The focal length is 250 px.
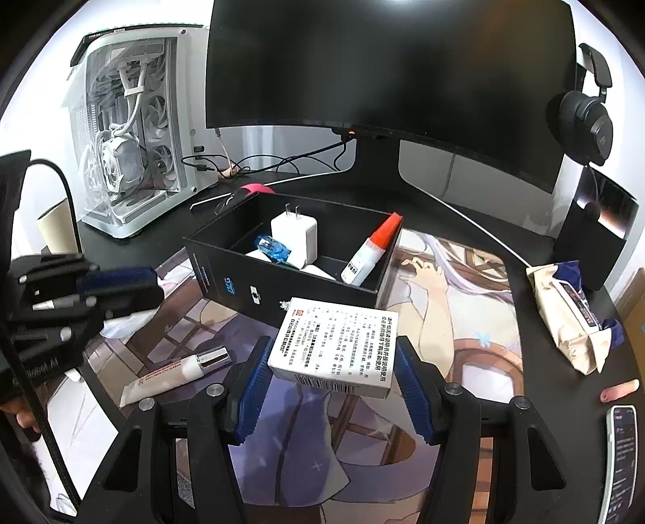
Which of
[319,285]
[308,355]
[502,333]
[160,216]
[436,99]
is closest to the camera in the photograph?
[308,355]

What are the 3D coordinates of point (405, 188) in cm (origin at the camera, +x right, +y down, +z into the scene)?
(14.5, -18.5, 46.2)

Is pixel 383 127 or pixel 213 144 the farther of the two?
pixel 213 144

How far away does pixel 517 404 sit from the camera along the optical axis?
0.060 meters

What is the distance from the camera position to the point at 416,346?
203 mm

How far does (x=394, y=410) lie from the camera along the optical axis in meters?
0.158

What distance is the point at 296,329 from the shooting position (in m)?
0.114

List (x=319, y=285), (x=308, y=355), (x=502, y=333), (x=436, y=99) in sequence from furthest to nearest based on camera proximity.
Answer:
1. (x=436, y=99)
2. (x=502, y=333)
3. (x=319, y=285)
4. (x=308, y=355)

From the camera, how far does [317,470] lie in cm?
12.4

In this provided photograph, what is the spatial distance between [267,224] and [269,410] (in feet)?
0.709

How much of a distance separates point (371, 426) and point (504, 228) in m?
0.460

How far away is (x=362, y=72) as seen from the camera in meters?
0.244

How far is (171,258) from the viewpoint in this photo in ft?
0.949

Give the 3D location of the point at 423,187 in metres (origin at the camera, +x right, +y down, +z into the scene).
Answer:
(0.193, -0.201, 0.485)

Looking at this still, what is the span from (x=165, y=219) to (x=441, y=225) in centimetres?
50.6

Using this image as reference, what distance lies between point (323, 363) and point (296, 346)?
0.60 inches

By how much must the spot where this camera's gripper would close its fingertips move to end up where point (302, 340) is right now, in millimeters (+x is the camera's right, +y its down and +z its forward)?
(-15, -9, -19)

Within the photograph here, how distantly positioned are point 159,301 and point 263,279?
0.077m

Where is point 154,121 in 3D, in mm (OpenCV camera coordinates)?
(-380, -337, 337)

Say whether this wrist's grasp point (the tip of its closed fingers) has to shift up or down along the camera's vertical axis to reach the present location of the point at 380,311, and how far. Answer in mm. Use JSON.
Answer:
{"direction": "up", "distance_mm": 21}

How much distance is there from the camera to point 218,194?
46.7 centimetres

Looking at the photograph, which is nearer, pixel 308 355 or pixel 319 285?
pixel 308 355

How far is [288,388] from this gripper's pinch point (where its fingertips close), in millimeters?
69

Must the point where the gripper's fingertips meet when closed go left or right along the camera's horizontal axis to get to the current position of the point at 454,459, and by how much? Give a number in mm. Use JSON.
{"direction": "right", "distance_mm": 30}

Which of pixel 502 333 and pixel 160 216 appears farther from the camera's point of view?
pixel 160 216

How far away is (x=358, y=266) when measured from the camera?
0.780ft

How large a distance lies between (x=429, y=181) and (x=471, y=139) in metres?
0.227
